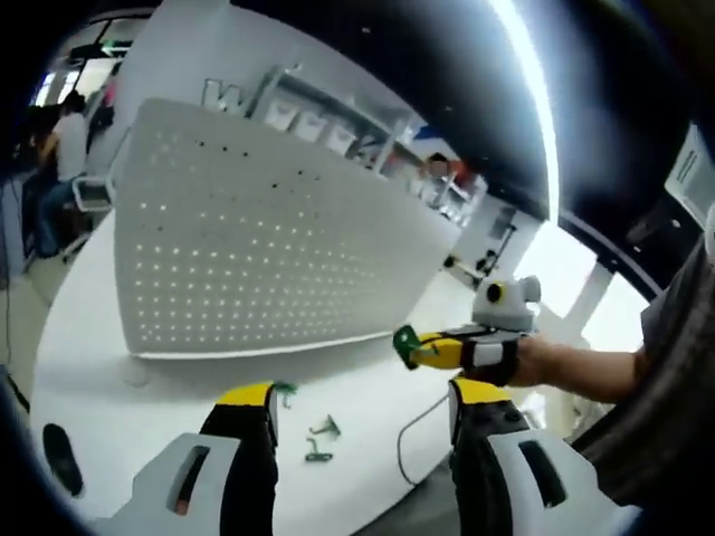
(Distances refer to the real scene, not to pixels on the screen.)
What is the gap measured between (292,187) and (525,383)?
395 millimetres

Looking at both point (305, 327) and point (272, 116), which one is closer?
point (305, 327)

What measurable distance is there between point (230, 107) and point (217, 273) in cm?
256.8

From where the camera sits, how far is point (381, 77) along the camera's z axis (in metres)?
2.395

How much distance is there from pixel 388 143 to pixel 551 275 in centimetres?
436.7

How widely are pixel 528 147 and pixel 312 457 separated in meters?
4.014

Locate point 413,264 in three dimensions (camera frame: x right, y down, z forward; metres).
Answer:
(0.128, -0.021, 0.561)

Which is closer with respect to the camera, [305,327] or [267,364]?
[267,364]

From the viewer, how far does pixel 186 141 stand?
0.166 metres

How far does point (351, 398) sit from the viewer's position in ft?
1.388

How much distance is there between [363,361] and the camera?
0.542 m

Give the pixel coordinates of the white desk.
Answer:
(134, 419)

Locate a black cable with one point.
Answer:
[399, 438]

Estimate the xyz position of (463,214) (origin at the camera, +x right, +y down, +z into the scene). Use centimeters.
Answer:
(214.0, -121.0, 453.4)

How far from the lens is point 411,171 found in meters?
3.041

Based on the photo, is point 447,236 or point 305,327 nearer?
point 305,327

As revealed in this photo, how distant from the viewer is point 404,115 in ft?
7.971

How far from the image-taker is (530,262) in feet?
13.994

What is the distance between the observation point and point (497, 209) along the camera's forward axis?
4602 millimetres
